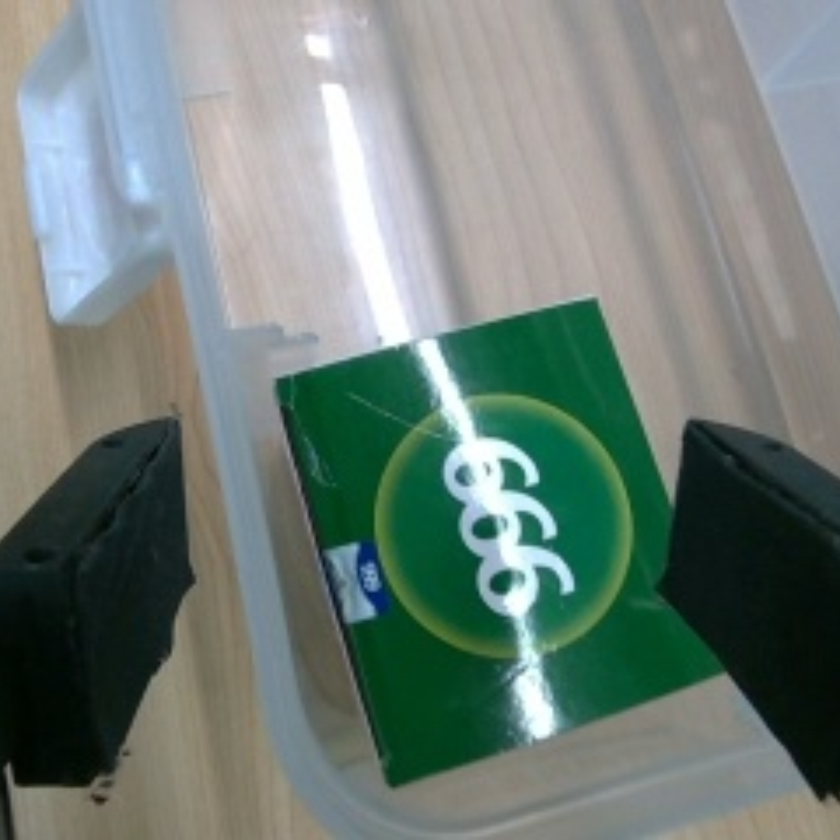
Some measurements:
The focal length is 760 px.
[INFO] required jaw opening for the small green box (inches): 2.9
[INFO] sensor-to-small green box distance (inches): 6.4
